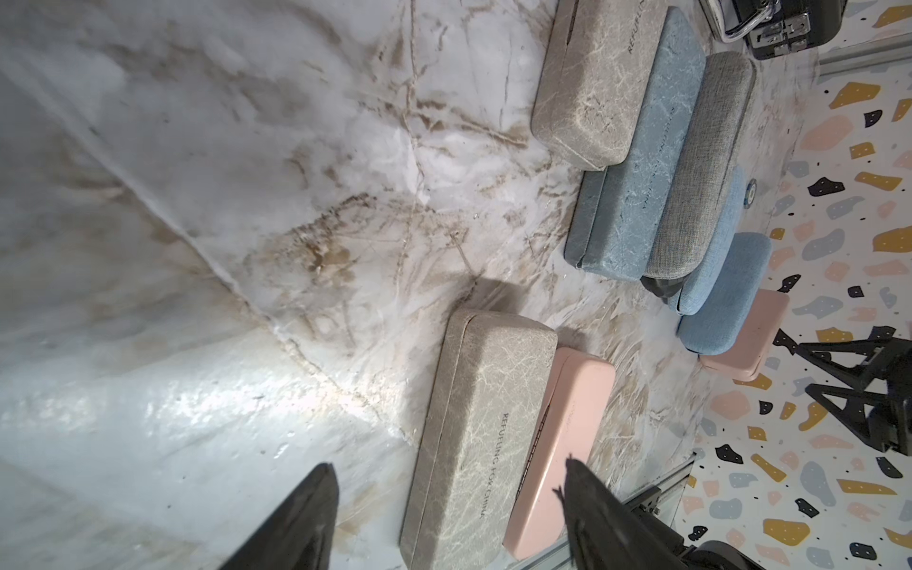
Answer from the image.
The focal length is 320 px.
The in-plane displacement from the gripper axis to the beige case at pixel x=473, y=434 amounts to 1.3 centimeters right and 5.4 centimeters down.
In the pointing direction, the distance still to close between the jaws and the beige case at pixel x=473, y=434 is 6.2 centimeters.
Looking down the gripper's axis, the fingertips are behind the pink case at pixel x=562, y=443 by 10.7 centimeters.
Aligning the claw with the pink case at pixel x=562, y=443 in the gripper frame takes 8.5 centimeters right and 11.6 centimeters down.
